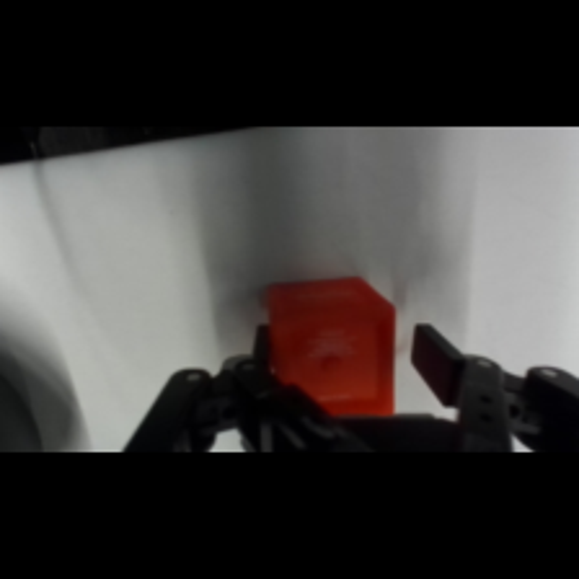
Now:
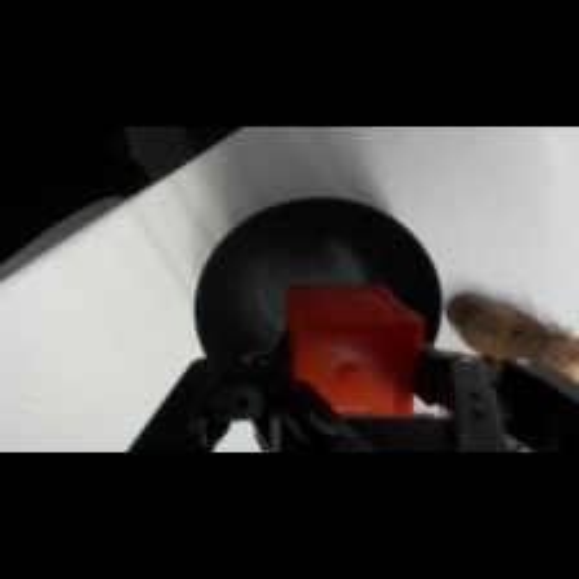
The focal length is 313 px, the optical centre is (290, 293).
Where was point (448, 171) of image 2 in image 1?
[145, 340]
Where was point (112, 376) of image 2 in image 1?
out of view
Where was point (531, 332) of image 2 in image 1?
out of view
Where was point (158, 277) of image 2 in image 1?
out of view
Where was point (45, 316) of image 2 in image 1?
out of view
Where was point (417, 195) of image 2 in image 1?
[102, 354]
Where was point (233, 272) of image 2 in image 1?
out of view
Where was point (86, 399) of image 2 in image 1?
out of view
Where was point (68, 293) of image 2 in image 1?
out of view
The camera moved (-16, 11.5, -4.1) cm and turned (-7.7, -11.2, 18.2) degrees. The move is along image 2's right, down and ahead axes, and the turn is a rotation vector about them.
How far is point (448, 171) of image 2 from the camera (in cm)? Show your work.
Same point in image 1: (145, 340)
Lens distortion: small
Without the rotation = (145, 340) rotated by (7.7, 11.2, -18.2) degrees = (228, 327)
Shift in x = 228 - 448 = -220 px
Pixels from centre = 228 - 290 = -62 px
Depth = (focal length · move right - pixels from centre · move ahead) / shift = (313 · (-16) - (-62) · (-4.1)) / (-220) = (-5008 - 254.2) / (-220) = -5262.2 / (-220) = 23.9 cm
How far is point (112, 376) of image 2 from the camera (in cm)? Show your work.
Same point in image 1: out of view, so can't triangulate
Depth ≈ 32.7 cm
